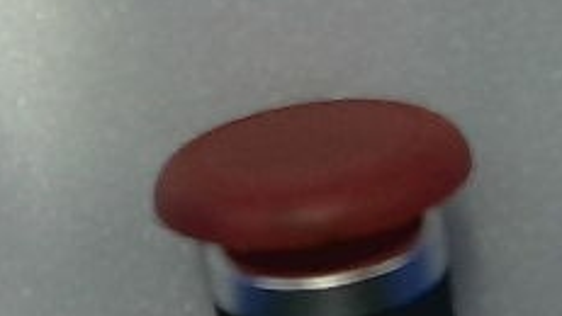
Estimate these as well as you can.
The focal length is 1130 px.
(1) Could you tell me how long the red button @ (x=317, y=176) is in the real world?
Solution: 4.5 centimeters.
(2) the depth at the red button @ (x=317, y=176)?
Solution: 15.2 centimeters.
